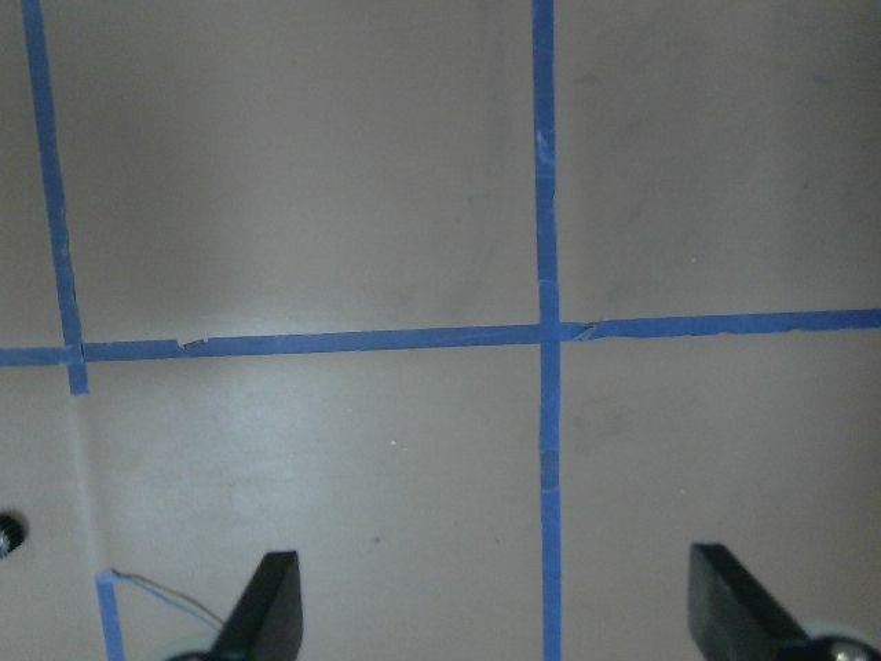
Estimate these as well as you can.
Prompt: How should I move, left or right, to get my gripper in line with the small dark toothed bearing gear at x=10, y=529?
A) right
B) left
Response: B)

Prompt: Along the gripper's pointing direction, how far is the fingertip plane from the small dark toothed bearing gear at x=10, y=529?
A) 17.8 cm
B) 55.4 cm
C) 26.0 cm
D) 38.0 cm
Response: A)

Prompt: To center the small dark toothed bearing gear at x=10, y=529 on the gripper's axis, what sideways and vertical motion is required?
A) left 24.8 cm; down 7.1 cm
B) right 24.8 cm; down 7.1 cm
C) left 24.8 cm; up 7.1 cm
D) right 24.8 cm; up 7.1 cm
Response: A)

